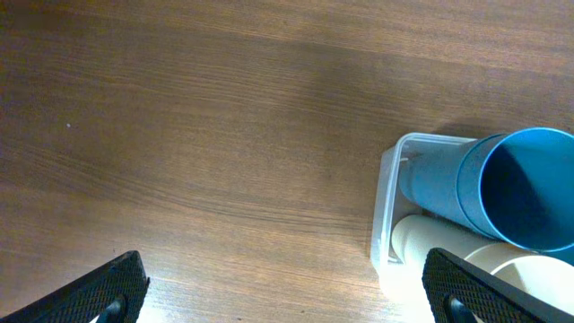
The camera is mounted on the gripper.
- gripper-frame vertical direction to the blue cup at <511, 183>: down
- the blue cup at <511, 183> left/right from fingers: right: 20.5 centimeters
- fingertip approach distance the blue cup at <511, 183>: 15.8 centimeters
